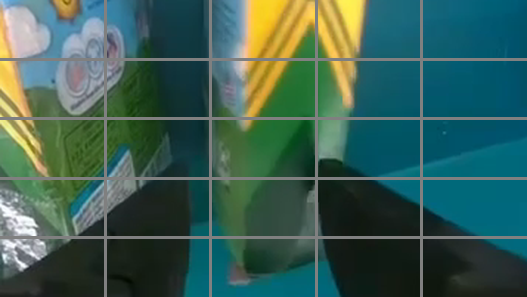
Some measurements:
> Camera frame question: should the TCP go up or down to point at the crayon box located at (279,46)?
up
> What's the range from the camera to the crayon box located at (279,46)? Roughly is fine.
4 inches
